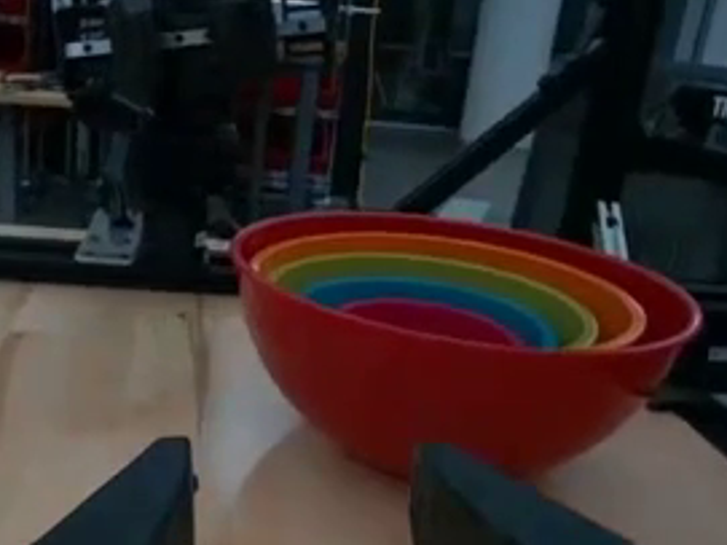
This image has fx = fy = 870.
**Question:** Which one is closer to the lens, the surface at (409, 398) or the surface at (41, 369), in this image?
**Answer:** the surface at (409, 398)

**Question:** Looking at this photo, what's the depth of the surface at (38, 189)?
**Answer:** 339.2 cm

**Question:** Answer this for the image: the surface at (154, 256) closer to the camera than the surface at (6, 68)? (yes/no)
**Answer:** yes

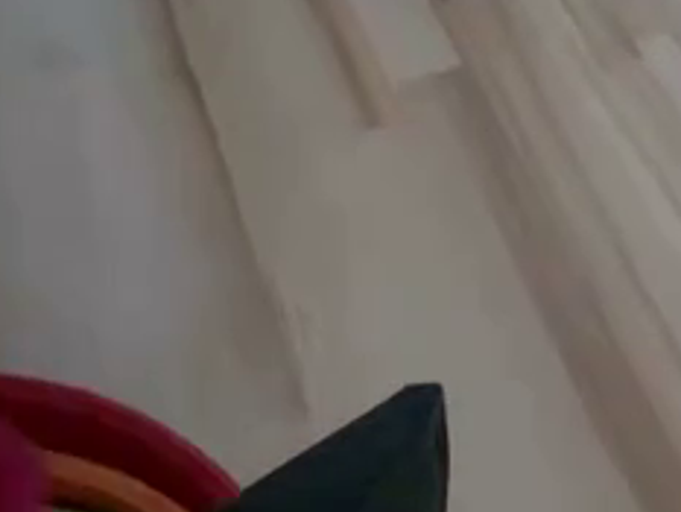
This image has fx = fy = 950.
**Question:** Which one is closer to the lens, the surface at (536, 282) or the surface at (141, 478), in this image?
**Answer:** the surface at (141, 478)

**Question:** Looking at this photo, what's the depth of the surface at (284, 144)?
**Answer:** 50.4 cm

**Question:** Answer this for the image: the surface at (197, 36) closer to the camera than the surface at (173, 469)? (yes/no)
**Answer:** no

